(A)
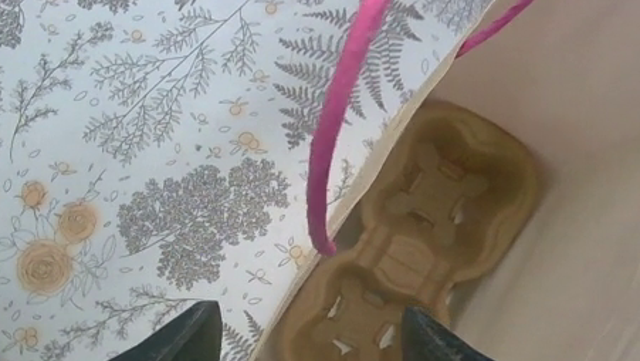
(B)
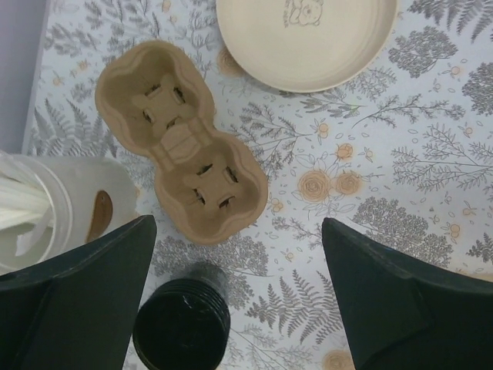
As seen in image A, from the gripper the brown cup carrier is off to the right.
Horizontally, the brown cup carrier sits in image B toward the left.
